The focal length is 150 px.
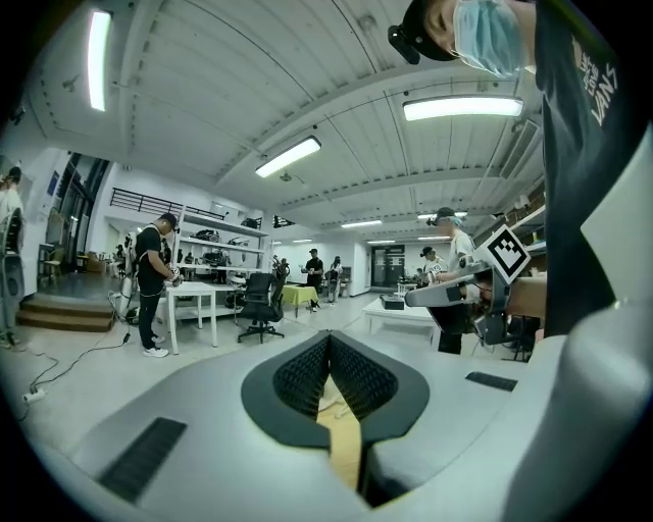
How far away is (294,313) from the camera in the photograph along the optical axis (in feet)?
12.027

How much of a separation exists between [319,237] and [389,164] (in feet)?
15.215

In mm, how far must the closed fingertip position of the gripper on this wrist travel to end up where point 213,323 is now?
2192

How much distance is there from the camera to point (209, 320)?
92.10 inches

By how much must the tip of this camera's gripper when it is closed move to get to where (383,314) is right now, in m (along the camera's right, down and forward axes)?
(0.395, 0.360, 0.923)

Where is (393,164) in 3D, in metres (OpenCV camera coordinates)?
(1.173, -1.634, 2.368)

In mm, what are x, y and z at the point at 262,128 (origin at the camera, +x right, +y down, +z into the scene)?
(-888, -1782, 1688)

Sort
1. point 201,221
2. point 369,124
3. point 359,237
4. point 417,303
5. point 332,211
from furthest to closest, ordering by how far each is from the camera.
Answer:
point 359,237, point 332,211, point 201,221, point 369,124, point 417,303

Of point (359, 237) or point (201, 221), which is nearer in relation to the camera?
point (201, 221)

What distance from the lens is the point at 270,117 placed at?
151.4 centimetres

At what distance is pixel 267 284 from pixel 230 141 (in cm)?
248.7

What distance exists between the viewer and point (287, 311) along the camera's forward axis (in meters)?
3.790

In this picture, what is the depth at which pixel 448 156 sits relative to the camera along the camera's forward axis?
1856 mm

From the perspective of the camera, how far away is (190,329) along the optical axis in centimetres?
181.4

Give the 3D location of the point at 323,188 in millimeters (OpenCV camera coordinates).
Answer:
(-66, -1609, 3420)

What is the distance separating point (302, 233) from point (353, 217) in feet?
8.021

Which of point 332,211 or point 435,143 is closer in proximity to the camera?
point 435,143

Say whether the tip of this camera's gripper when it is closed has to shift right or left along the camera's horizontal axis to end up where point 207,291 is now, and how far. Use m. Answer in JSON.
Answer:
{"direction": "left", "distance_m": 1.412}

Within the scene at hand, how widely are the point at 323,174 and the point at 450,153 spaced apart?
2.304 m

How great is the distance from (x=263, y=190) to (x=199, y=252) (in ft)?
22.610

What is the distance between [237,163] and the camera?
7.112ft

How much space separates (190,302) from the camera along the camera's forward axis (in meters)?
2.403

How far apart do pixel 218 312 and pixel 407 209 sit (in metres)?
5.356

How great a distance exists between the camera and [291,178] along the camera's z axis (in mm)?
2381

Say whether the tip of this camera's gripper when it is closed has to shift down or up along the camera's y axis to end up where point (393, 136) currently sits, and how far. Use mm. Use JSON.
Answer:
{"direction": "up", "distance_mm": 1756}

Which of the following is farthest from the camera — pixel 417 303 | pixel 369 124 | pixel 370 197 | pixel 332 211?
pixel 332 211

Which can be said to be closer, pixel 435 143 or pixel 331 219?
pixel 435 143
